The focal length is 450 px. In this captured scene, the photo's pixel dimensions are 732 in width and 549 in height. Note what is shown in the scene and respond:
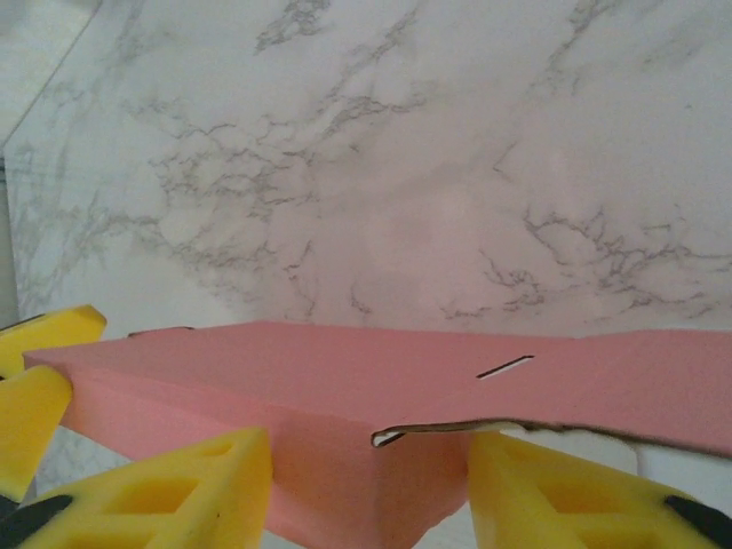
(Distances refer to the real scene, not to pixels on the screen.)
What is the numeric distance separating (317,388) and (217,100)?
27.4cm

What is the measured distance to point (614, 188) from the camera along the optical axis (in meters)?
0.168

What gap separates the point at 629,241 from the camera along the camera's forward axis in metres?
0.166

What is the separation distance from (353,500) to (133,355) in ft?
0.420

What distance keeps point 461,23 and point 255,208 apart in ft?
0.542

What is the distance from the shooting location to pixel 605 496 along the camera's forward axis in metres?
0.067

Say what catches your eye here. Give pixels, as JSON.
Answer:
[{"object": "slit", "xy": [503, 367]}]

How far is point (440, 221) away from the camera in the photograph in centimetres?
21.4

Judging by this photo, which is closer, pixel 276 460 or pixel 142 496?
pixel 142 496

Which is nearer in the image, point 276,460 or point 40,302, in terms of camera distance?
point 276,460

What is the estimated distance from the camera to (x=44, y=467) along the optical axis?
565 mm

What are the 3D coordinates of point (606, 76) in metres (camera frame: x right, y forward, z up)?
(0.091, 0.169, 0.077)

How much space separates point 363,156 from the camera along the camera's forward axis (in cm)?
24.1

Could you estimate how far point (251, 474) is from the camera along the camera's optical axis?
8.0 centimetres

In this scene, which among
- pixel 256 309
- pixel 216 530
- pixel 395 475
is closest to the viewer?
pixel 216 530

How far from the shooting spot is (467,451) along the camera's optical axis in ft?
0.315

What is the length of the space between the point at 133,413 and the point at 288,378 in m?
0.052

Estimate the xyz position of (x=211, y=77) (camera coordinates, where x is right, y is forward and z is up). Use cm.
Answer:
(-11.3, 32.7, 14.7)
